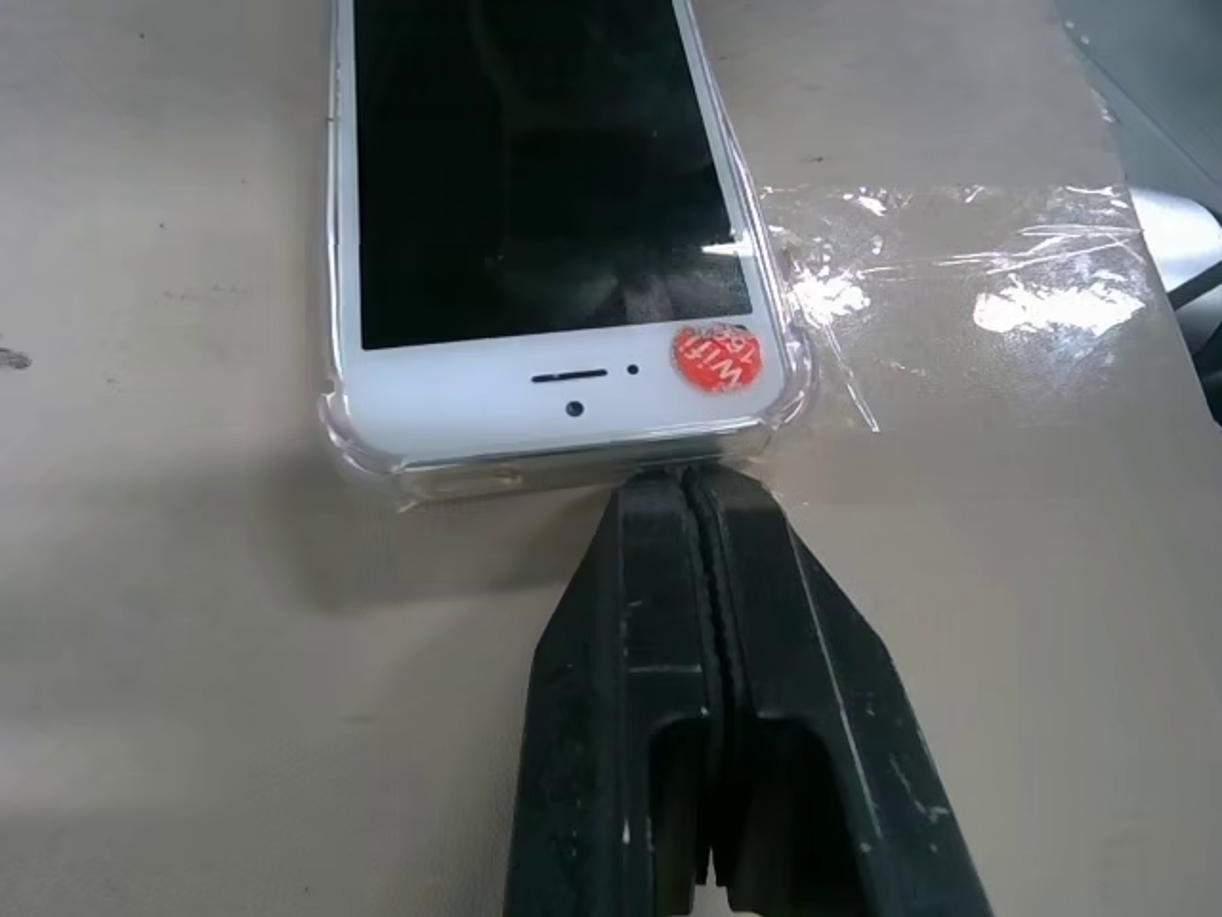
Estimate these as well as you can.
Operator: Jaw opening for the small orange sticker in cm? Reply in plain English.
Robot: Somewhere near 1.1 centimeters.
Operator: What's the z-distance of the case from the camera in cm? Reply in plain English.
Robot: Its depth is about 8.9 centimeters.
